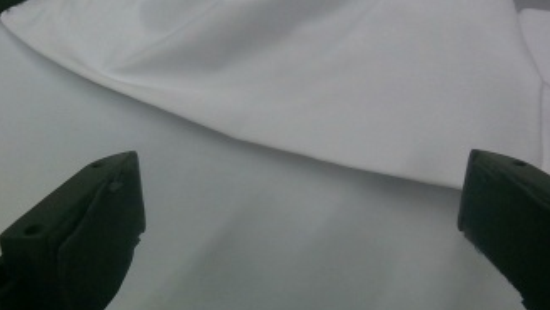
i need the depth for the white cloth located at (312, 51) 15.9 centimeters
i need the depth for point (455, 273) 11.6 centimeters
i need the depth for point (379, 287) 11.5 centimeters
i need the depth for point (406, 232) 12.4 centimeters
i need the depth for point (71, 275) 6.2 centimeters
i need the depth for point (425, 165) 12.6 centimeters
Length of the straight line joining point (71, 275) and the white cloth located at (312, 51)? 12.8 centimeters
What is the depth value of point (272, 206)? 13.2 centimeters
